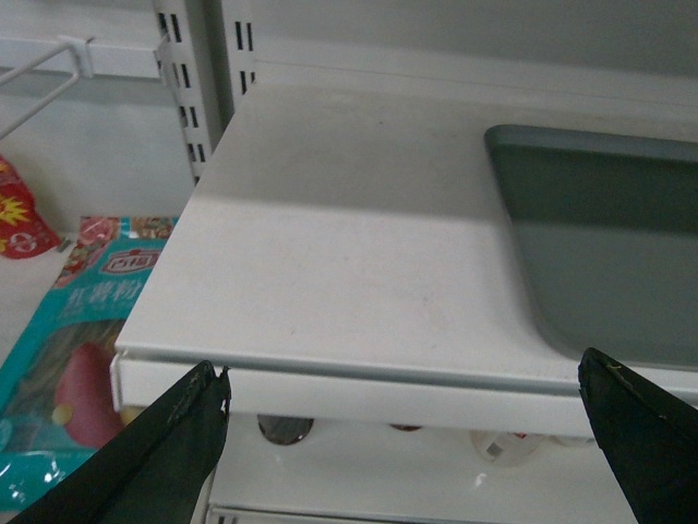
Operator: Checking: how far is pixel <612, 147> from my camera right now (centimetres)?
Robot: 42.2 cm.
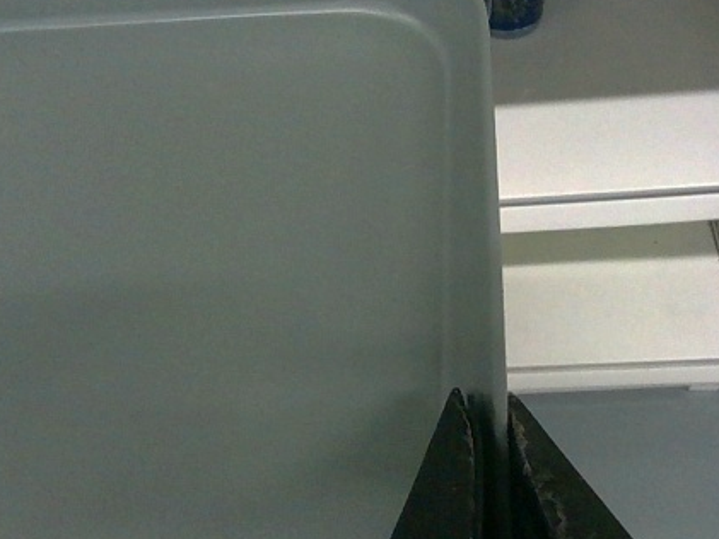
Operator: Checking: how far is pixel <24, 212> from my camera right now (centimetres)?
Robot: 14.0 cm.
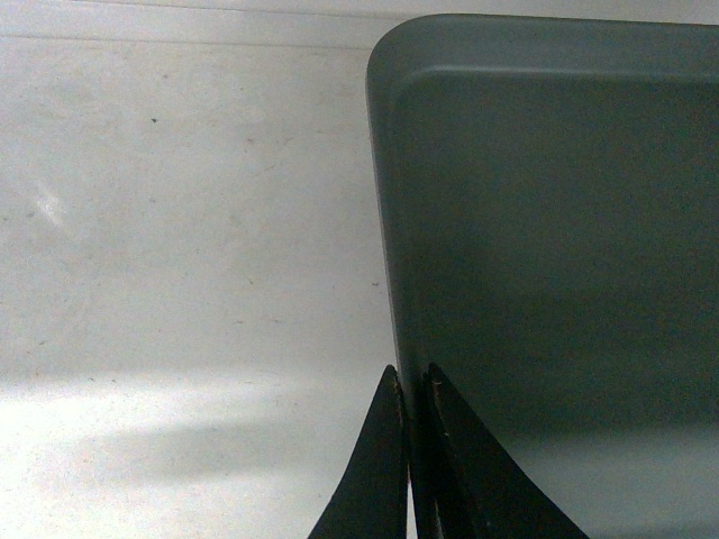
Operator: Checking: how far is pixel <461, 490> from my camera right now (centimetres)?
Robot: 7.1 cm.
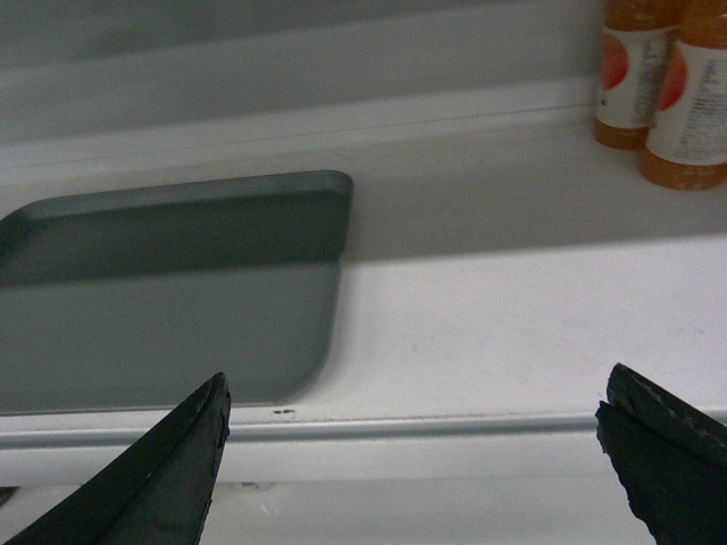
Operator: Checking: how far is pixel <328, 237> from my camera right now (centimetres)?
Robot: 37.6 cm.
